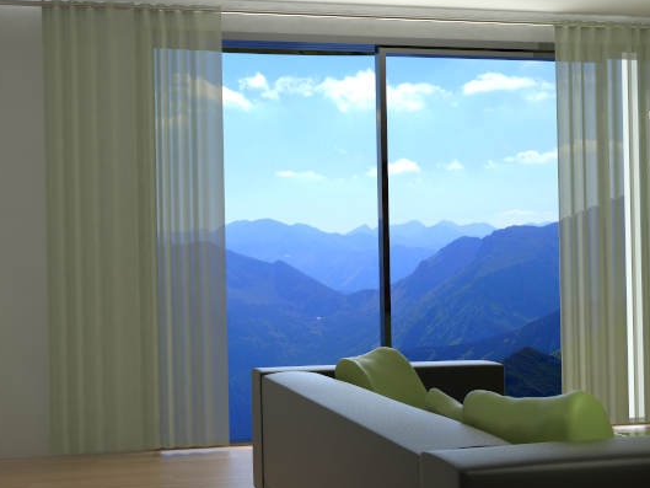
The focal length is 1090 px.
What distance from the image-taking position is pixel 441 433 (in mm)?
2391

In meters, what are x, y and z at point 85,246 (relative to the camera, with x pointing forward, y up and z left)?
(6.26, -0.02, 1.37)

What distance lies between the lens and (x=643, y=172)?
6.98 m

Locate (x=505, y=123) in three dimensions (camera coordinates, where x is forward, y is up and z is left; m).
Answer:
(12.97, 1.43, -2.15)

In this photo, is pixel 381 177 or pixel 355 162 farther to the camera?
pixel 355 162

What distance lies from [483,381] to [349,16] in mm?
2977

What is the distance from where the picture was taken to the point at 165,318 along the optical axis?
6289mm

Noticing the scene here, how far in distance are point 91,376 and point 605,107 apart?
360 cm

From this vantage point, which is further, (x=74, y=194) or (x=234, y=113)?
(x=234, y=113)

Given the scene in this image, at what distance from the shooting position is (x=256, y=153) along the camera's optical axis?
12.9 m

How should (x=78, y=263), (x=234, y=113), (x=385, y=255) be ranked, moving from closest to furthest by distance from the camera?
1. (x=78, y=263)
2. (x=385, y=255)
3. (x=234, y=113)

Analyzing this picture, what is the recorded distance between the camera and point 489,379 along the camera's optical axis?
4393 mm

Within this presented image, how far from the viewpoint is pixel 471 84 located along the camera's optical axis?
13058 millimetres

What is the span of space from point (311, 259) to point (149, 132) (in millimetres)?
6755

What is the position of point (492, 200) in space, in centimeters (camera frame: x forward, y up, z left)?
(1297, 51, -199)

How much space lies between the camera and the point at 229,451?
6272mm

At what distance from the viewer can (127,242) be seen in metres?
6.28

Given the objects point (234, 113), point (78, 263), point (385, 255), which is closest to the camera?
point (78, 263)

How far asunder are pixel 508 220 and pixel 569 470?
11.1 m

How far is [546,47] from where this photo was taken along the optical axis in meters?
7.01

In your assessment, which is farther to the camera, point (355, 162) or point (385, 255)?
point (355, 162)

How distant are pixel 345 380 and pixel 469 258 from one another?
9173mm

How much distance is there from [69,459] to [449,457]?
4491mm
